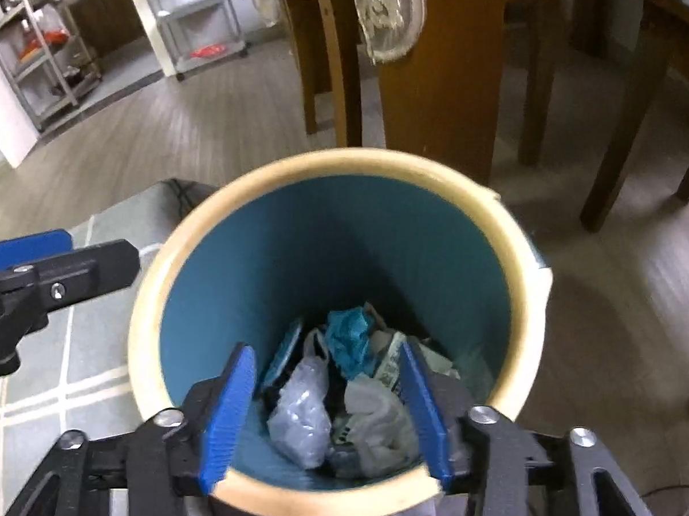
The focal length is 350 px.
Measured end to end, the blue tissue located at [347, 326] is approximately 7 centimeters.
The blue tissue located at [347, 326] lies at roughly 33 centimeters from the camera.
